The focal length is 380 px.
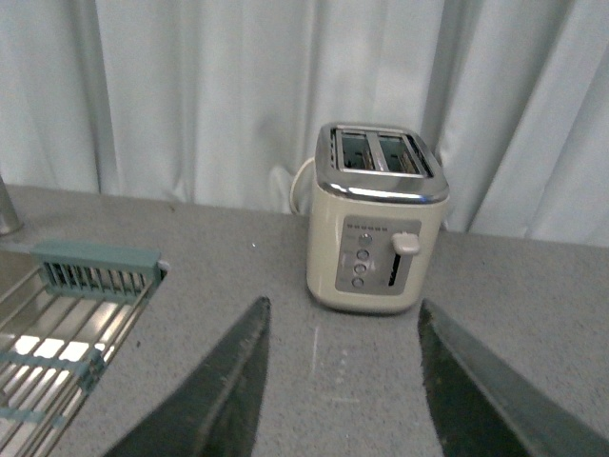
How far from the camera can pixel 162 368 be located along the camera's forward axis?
0.41 meters

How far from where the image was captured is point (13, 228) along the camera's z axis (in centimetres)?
60.6

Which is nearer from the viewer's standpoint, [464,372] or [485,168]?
[464,372]

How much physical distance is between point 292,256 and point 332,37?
326 mm

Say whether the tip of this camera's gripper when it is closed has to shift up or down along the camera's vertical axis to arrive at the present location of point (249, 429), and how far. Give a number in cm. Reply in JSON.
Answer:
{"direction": "down", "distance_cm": 2.3}

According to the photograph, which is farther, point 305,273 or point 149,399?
point 305,273

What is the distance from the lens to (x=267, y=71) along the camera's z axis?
0.57 meters

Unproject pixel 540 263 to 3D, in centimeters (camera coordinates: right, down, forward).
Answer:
(39.2, 4.8, 62.3)

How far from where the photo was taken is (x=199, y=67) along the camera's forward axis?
0.58 meters

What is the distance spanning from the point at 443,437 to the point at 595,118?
26.09 inches

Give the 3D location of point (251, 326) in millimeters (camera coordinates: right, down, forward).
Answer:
(-12, 20, 84)

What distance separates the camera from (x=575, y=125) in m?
0.57

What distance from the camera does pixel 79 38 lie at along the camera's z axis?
586 mm

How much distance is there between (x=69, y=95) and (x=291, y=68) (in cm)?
36.6

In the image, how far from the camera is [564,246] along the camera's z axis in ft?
2.20

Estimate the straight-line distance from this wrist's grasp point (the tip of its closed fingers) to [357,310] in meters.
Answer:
0.40

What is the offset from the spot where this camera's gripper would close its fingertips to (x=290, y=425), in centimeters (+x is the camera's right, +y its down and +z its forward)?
(-2.3, 16.6, 26.3)

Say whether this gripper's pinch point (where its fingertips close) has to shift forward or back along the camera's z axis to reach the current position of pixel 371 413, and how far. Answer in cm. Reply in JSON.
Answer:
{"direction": "forward", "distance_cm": 27.7}

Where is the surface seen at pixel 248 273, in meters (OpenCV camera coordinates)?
(-0.080, 0.057, 0.552)

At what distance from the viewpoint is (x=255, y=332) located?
0.268ft

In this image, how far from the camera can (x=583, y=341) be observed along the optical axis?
1.576 feet

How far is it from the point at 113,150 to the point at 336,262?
0.49 metres

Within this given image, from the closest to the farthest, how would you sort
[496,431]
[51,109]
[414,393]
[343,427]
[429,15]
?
[496,431] < [343,427] < [414,393] < [429,15] < [51,109]

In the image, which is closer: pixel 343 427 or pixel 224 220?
pixel 343 427

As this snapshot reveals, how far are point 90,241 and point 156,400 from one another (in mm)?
331

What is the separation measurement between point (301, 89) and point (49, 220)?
476 mm

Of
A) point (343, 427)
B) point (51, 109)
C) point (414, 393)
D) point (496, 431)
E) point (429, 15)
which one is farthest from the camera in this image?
point (51, 109)
